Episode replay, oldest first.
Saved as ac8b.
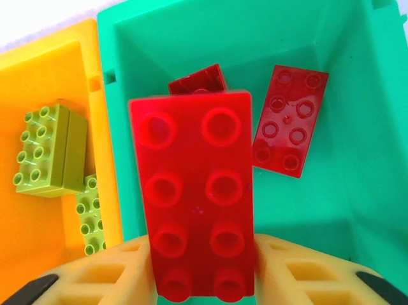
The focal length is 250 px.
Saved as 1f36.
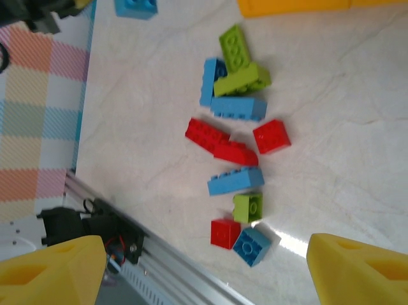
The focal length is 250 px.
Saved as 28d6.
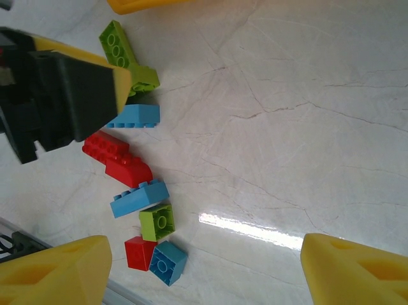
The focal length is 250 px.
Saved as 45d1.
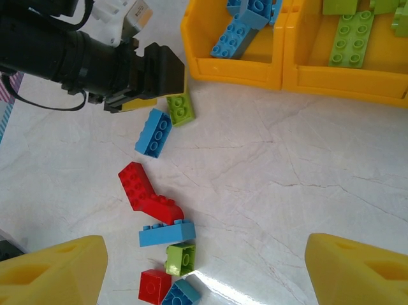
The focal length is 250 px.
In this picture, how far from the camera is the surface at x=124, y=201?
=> Seen from the camera, the surface at x=124, y=201 lies at a depth of 375 mm.
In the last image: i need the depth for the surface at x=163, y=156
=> The depth of the surface at x=163, y=156 is 358 mm.
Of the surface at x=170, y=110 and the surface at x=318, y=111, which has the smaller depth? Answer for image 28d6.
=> The nearer to the camera, of the surface at x=170, y=110 and the surface at x=318, y=111, is the surface at x=318, y=111.
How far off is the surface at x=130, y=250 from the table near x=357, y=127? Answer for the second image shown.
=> From the table near x=357, y=127 to the surface at x=130, y=250 it is 422 mm.
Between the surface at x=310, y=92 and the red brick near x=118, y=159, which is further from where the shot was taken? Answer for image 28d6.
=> Checking the red brick near x=118, y=159 against the surface at x=310, y=92, the farther from the camera turns out to be the red brick near x=118, y=159.
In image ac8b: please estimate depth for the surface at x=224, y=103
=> The surface at x=224, y=103 sits 63 mm from the camera.
